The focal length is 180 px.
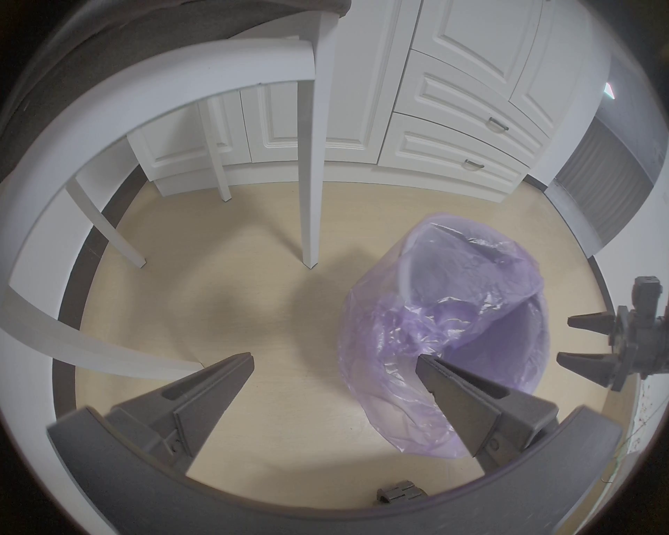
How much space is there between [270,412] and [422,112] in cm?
80.2

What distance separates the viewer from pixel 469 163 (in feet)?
1.735

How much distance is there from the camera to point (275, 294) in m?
0.378

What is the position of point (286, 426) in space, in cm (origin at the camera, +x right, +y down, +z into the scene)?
(-8.4, 27.7, 24.7)

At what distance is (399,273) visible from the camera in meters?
0.151

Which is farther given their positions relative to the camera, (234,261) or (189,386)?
(234,261)

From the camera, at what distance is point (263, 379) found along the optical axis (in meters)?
0.288

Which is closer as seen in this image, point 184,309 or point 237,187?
point 184,309

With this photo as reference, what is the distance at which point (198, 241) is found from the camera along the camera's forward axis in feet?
1.387

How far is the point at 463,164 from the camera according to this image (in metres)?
0.534

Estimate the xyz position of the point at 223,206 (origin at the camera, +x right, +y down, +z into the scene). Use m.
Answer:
(-0.347, -0.193, 0.496)

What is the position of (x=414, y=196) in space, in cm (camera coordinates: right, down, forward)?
(30.1, -26.8, 61.9)

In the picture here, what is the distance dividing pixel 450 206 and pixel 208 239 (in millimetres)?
849

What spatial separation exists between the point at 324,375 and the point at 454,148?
30.41 inches

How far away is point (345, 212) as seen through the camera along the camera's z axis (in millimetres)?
529

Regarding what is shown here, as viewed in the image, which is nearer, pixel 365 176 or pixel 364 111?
pixel 364 111

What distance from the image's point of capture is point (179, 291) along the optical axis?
1.146ft

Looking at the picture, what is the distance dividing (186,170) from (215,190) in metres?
0.121

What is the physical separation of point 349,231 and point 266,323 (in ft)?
1.038

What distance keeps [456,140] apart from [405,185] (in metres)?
0.251

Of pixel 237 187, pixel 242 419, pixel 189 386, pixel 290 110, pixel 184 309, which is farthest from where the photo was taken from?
pixel 237 187

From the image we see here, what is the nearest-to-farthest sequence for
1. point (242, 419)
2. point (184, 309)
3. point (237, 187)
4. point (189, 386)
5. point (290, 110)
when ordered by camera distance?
point (189, 386), point (242, 419), point (184, 309), point (290, 110), point (237, 187)

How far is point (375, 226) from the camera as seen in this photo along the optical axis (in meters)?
0.514
